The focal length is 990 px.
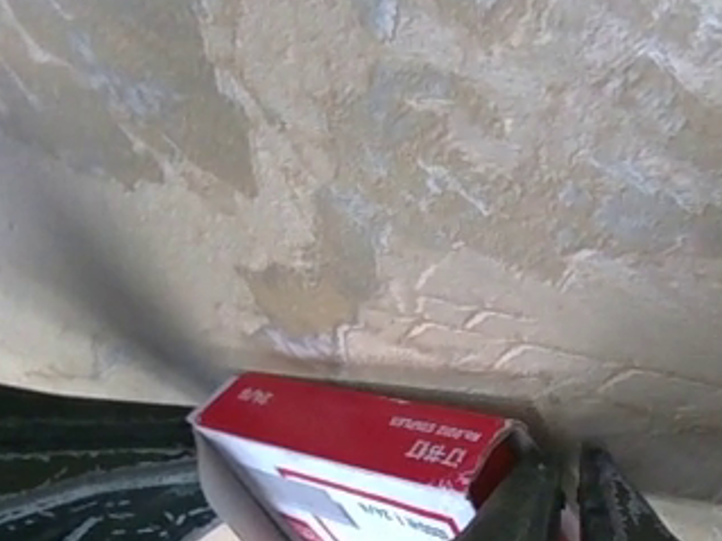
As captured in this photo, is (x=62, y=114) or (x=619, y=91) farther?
(x=62, y=114)

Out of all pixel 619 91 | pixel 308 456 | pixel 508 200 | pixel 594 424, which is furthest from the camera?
pixel 308 456

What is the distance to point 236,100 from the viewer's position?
0.13 meters

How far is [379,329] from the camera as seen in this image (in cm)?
15.1

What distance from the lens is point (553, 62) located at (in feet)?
0.32

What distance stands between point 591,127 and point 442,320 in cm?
4.8

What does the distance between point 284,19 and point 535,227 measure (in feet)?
0.12

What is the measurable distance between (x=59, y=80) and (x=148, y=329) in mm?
61

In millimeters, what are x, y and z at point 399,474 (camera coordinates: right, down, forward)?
(6, 30, 145)

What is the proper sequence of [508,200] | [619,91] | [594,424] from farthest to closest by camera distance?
[594,424] > [508,200] > [619,91]

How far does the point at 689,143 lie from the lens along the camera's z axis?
0.303 feet

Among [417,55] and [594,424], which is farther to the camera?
[594,424]

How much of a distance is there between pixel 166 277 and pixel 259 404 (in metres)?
0.03

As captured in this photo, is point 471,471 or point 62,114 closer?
point 471,471

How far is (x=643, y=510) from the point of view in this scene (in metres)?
0.11

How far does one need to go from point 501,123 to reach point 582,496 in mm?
54

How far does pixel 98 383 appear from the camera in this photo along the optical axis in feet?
0.80

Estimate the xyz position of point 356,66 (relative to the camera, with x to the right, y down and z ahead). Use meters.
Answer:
(0.000, -0.022, 0.114)

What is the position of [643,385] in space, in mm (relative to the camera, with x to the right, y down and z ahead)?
(36, 15, 122)

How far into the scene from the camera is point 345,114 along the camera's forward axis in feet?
0.40

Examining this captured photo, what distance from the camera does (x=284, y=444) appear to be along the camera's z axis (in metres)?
0.16

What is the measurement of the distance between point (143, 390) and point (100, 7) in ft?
0.37

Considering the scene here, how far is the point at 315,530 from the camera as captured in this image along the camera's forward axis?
0.594 feet
